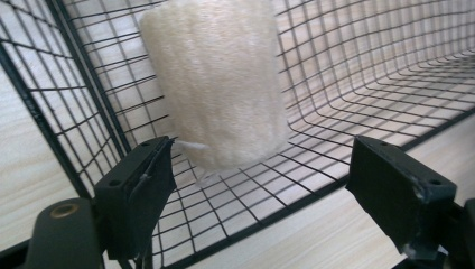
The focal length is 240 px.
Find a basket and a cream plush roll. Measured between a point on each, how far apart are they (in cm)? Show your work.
Basket: pixel (374, 56), depth ≈ 20.4 cm
Cream plush roll: pixel (210, 37), depth ≈ 9.2 cm
Offset in the image plane ≈ 13.0 cm
Depth offset = 20.4 − 9.2 = 11.2 cm
Distance = √(offset in the image plane² + depth offset²) = √(13.0² + 11.2²) = 17.2 cm
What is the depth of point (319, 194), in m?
0.10
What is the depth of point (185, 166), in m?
0.17
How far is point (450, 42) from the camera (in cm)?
23.4
